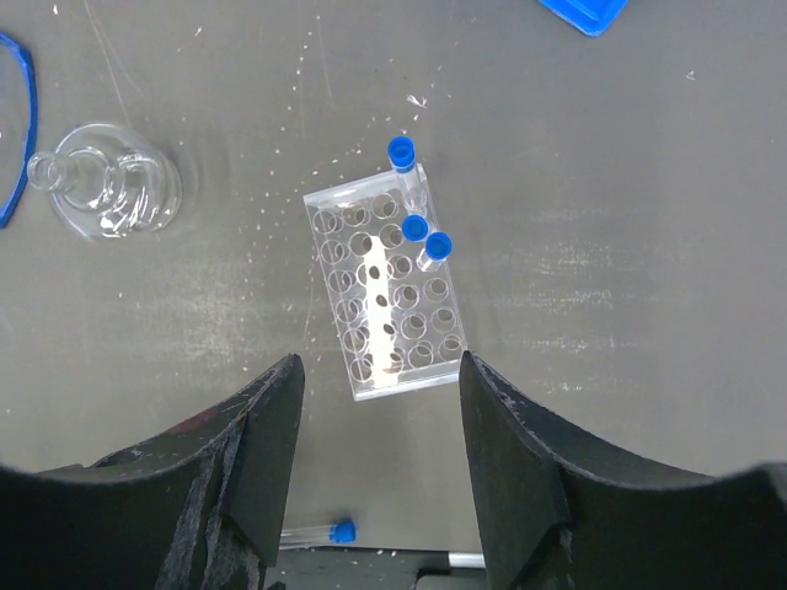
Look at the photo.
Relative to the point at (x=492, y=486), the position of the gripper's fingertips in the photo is higher.
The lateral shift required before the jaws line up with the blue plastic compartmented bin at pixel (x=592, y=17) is 12.1 centimetres to the right.
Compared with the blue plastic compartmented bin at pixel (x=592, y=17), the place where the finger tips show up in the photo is lower.
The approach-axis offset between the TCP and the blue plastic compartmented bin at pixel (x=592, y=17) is 22.4 centimetres.
